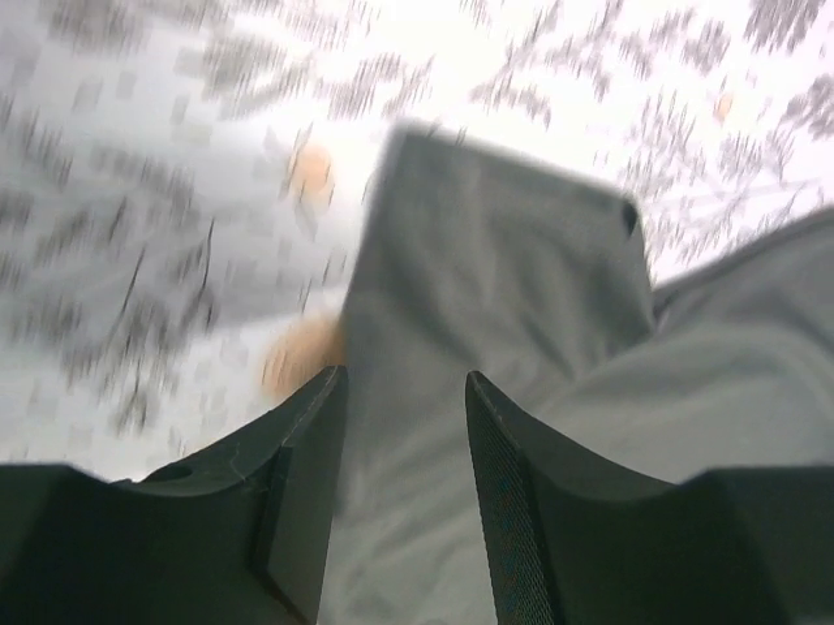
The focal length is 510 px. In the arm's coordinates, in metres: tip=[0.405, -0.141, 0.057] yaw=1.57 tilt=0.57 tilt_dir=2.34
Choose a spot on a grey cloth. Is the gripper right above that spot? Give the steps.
Grey cloth: pixel (502, 267)
Going straight down, the gripper lands at: (358, 322)
Error right in the image ≈ 0.058 m
Error up in the image ≈ 0.011 m
Image right, in the arm's axes = (cos(yaw), sin(yaw)) = (cos(1.57), sin(1.57)) = (0.001, 1.000)
Image up, in the arm's axes = (-sin(yaw), cos(yaw)) = (-1.000, 0.001)
Move = error right × image right + error up × image up = 0.058 × (0.001, 1.000) + 0.011 × (-1.000, 0.001) = (-0.011, 0.058) m
New position = tip + move = (0.405, -0.141) + (-0.011, 0.058) = (0.394, -0.083) m
Length of the move = √((-0.011)² + 0.058²) = 0.059 m
Lined up (within 0.02 m)? 0.059 ≥ 0.02, so no
